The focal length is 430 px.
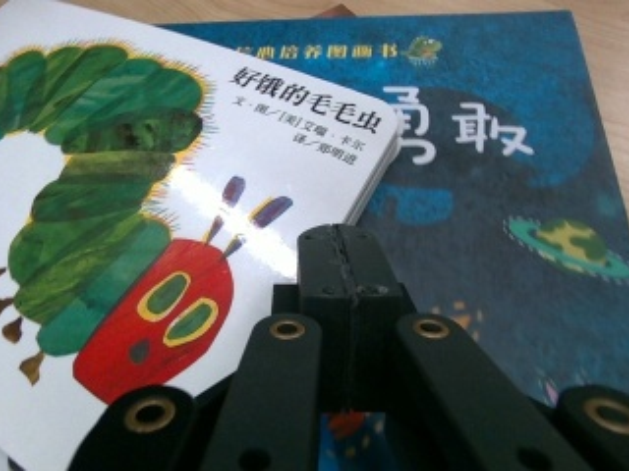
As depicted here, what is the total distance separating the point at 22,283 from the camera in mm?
98

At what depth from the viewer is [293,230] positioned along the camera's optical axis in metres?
0.10

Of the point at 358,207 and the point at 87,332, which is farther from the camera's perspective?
the point at 358,207

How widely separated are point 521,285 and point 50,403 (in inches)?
4.39

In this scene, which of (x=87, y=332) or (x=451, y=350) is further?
(x=87, y=332)

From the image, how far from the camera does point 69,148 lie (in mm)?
128

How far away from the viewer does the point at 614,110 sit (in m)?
0.17

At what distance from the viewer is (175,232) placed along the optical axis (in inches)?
3.99

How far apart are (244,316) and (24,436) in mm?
52

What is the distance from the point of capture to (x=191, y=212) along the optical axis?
104 mm

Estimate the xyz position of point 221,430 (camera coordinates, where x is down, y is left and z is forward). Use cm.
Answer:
(2.2, 1.1, 4.8)

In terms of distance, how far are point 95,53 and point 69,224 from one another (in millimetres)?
88

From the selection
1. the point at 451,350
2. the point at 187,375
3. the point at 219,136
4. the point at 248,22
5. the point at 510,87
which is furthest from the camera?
the point at 248,22

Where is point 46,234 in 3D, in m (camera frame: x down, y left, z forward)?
(0.000, 0.069, 0.106)

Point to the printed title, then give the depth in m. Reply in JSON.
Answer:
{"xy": [295, 97], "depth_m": 0.132}

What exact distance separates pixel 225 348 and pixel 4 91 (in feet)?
0.47

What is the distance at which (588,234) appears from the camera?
0.376 ft

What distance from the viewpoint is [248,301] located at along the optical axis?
0.303 ft
